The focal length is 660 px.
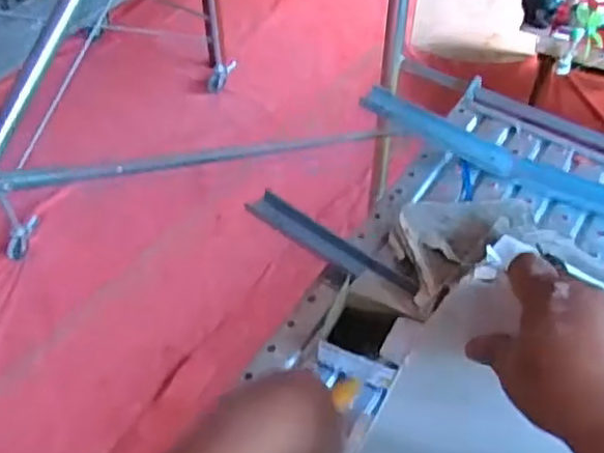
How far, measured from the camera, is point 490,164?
118.0 cm

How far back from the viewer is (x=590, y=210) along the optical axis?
112.4cm

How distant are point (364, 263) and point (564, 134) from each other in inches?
19.83

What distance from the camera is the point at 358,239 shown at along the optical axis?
109.3 centimetres

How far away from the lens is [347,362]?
89.1cm

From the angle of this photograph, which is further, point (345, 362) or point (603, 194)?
point (603, 194)

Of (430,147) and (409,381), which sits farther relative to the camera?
(430,147)

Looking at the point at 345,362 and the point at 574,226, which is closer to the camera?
the point at 345,362

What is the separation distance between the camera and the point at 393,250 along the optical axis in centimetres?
105.6

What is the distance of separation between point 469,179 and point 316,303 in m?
0.379

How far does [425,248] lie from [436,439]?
0.307m

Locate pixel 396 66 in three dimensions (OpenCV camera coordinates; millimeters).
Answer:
(198, -333, 1391)

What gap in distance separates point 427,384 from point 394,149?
0.923m

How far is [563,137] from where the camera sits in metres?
1.230

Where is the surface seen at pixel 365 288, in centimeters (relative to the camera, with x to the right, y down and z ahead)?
(8.7, 8.6, 91.1)

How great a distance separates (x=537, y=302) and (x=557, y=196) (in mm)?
824

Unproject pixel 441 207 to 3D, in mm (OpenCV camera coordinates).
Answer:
(236, -31, 1113)

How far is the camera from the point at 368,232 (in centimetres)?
109.5

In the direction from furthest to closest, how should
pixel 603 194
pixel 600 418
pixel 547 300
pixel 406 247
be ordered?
pixel 603 194 → pixel 406 247 → pixel 547 300 → pixel 600 418

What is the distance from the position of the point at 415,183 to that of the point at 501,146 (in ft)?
0.604

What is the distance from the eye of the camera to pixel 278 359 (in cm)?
95.6

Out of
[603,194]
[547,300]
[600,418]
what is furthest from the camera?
[603,194]

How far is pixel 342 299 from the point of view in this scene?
906 mm
